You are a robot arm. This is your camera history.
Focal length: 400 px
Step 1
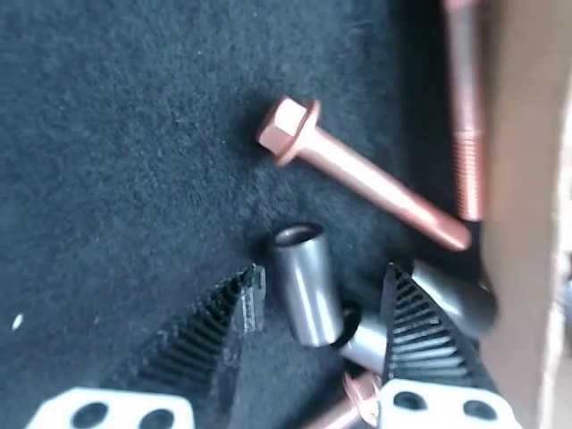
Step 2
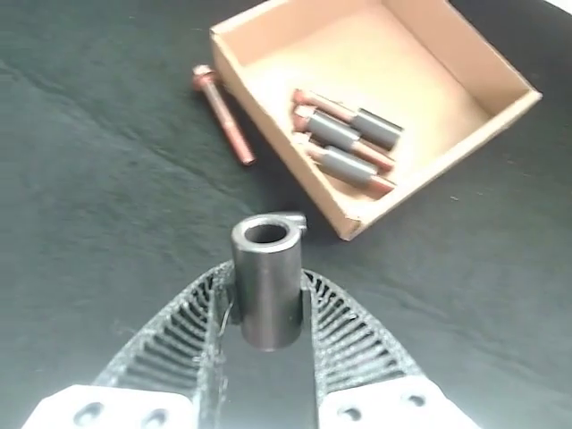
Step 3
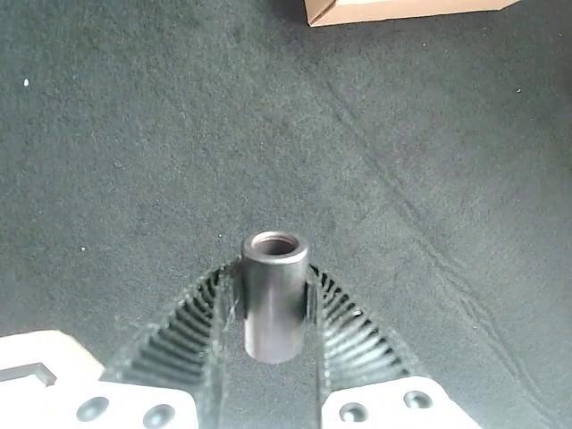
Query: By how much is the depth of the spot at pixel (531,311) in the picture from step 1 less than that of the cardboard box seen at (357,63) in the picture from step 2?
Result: 19.1 centimetres
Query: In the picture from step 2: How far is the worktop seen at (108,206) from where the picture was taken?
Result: 27.8 centimetres
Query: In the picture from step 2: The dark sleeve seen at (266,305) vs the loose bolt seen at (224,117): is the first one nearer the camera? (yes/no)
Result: yes
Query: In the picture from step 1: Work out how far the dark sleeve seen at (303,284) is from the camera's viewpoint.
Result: 13.8 centimetres
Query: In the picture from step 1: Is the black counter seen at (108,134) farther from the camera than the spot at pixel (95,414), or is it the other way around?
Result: the black counter seen at (108,134)
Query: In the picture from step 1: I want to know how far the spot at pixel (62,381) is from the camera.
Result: 15.3 centimetres
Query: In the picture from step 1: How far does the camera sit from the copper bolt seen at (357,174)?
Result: 13.6 centimetres
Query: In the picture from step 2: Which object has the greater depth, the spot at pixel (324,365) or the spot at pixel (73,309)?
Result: the spot at pixel (73,309)
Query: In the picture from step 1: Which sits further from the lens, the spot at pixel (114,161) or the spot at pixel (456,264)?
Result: the spot at pixel (456,264)
